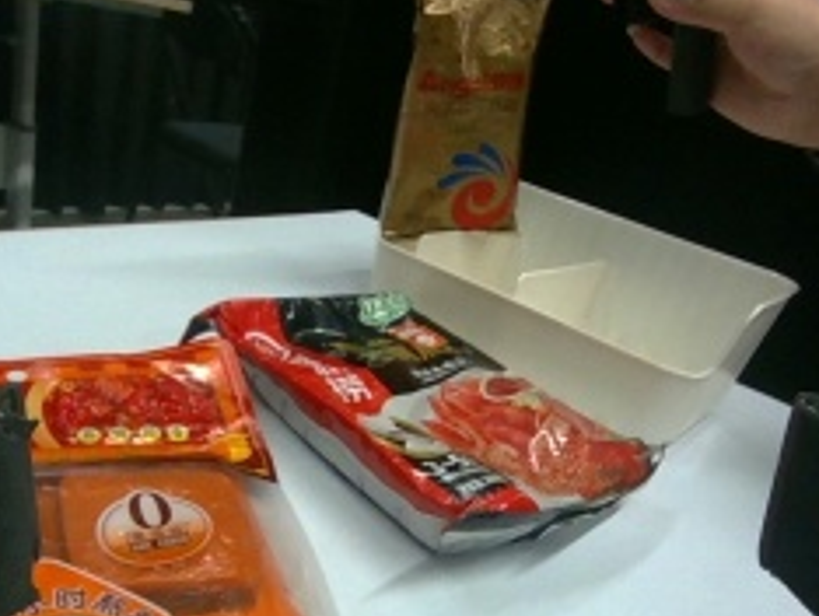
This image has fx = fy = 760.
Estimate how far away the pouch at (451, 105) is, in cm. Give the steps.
Real size ~ 7.5 cm
Opposite edges: (404, 99), (522, 115)
Size in the image = sqrt((522 - 404)**2 + (115 - 99)**2) = 119 px
Distance = focal length * real size / size in the image = 760 * 7.5 / 119 = 47.9 cm
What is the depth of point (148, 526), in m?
0.24
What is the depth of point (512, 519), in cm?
27.3
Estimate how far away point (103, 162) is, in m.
2.47
